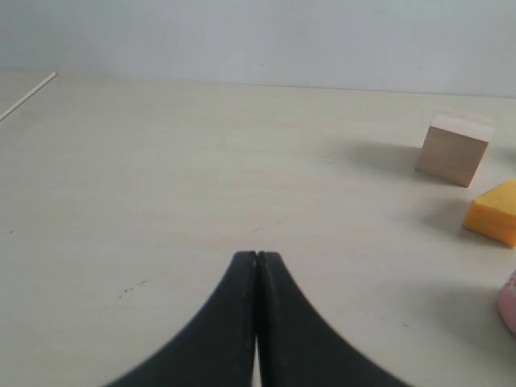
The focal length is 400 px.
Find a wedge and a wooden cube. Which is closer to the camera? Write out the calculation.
Wedge: pixel (493, 212), depth ≈ 36.7 cm
Wooden cube: pixel (455, 147), depth ≈ 43.4 cm
Compare the depths: 36.7 < 43.4
Closer to the camera: wedge
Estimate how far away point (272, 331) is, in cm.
7.6
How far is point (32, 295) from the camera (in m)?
0.314
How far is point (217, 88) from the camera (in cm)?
65.0
